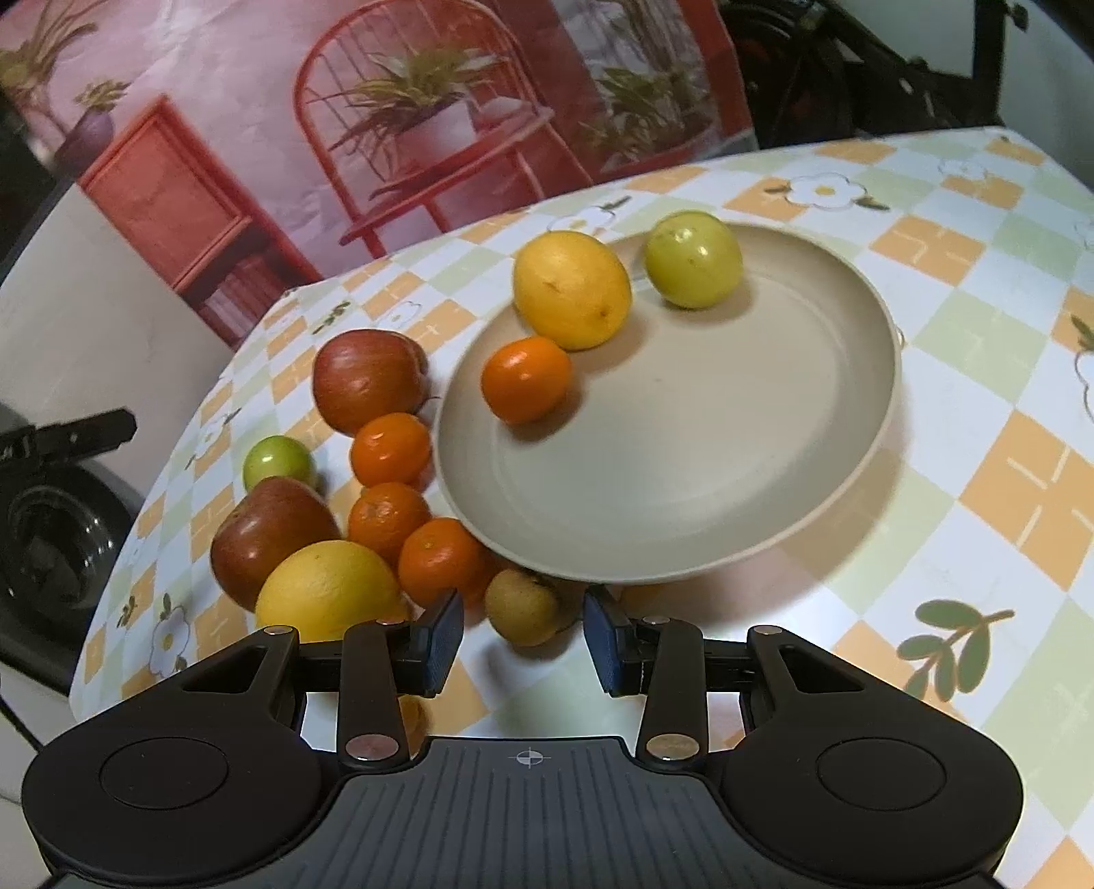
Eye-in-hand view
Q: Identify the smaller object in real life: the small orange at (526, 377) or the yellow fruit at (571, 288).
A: small orange
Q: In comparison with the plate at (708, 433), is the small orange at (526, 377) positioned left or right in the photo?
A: left
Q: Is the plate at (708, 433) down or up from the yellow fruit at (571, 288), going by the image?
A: down
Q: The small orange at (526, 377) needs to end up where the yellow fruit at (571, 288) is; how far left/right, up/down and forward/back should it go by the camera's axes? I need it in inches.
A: right: 0.8; up: 1.5; back: 0.1
